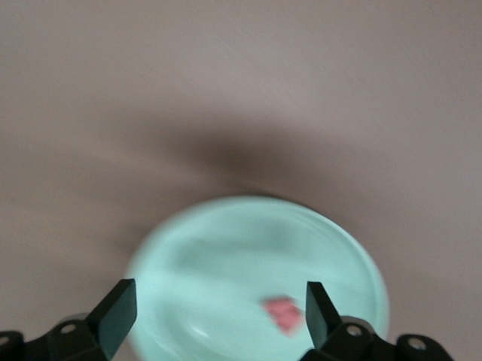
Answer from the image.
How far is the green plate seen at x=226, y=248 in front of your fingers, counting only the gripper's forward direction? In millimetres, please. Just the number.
70

